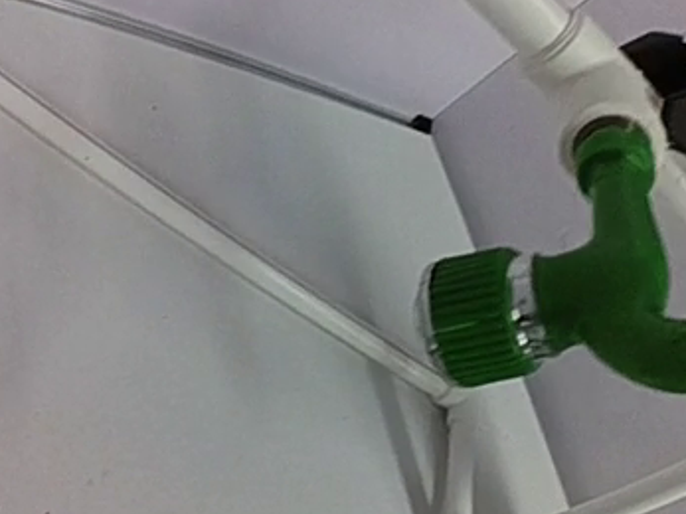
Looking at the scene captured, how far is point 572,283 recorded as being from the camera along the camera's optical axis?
0.166 meters

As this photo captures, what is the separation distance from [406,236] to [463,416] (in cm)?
23.3

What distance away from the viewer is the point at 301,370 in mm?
602

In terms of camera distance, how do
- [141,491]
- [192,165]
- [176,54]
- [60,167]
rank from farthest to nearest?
1. [176,54]
2. [192,165]
3. [60,167]
4. [141,491]

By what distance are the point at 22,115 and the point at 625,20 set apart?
2.420 ft

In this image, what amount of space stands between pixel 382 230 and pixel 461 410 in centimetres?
23.0

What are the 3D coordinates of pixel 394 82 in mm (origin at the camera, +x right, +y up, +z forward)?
(71, 250, 941)

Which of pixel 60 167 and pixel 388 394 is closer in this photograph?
pixel 60 167

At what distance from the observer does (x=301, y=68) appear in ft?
2.859

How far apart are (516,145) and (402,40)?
220 mm

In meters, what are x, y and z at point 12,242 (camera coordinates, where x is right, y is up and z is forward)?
(-0.253, 0.012, 0.474)

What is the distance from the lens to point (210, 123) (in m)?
0.690

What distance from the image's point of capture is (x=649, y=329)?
152 mm

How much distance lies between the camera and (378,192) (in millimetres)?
827

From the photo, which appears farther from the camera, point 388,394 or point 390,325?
point 390,325

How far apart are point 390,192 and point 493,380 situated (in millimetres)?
671

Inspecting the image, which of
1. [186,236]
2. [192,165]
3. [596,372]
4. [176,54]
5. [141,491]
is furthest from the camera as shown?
[596,372]

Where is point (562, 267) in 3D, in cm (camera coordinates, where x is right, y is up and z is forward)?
(5.7, -0.3, 16.9)

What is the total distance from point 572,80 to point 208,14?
0.617 m

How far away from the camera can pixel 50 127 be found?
534 millimetres

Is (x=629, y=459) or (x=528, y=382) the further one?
(x=528, y=382)

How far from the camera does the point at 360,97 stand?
0.951 meters

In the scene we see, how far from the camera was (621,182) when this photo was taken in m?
0.190
